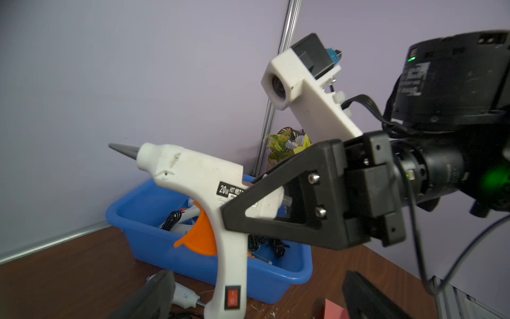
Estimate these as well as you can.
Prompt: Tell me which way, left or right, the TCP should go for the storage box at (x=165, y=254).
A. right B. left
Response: B

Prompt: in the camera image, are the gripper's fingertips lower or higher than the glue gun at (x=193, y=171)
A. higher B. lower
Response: B

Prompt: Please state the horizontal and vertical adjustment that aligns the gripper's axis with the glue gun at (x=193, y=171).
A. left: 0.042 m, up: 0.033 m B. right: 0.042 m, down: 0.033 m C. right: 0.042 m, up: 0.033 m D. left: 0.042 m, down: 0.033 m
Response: A

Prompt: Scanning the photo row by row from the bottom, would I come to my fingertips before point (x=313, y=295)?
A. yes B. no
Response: B

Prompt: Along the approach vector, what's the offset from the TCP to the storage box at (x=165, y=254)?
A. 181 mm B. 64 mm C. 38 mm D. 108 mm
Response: A

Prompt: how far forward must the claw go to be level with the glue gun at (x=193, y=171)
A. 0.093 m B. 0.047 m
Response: B

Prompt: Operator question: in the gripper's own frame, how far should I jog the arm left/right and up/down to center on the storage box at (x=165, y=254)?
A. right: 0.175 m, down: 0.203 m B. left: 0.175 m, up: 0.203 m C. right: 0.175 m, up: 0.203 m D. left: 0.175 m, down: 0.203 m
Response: D

